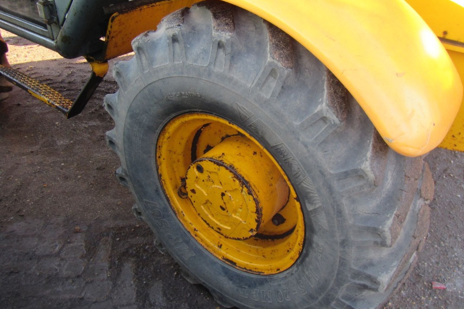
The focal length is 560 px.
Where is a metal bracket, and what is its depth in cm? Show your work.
Pixel: (88, 87)
Opposite edges: (71, 117), (102, 62)
Span in the image = √((102 - 71)² + (117 - 62)²) = 63 px
Real span ≈ 24.6 cm
Depth = focal length · real span / span in the image = 560 · 24.6 / 63 = 218.7 cm
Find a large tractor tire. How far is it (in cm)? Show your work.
Pixel: (264, 172)
Opposite edges: (139, 37), (381, 302)
Span in the image = √((381 - 139)² + (302 - 37)²) = 359 px
Real span ≈ 96.5 cm
Depth = focal length · real span / span in the image = 560 · 96.5 / 359 = 150.5 cm
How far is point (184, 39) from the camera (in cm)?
146.5
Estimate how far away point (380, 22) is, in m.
1.29
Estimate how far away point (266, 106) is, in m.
1.37
